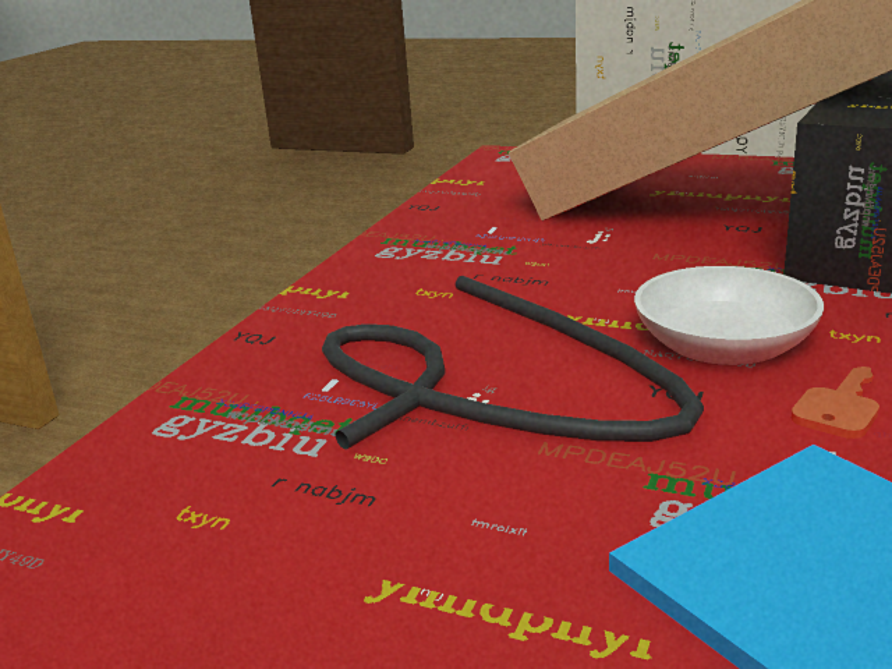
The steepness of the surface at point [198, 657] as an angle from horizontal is 0 deg.
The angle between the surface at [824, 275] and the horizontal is 90 deg.
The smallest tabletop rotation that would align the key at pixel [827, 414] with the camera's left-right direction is 52 deg.
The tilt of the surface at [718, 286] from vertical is 33 deg.
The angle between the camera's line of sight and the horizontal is 25 deg.
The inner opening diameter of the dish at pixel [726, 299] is 6.1 cm.
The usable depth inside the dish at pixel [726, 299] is 1.1 cm.
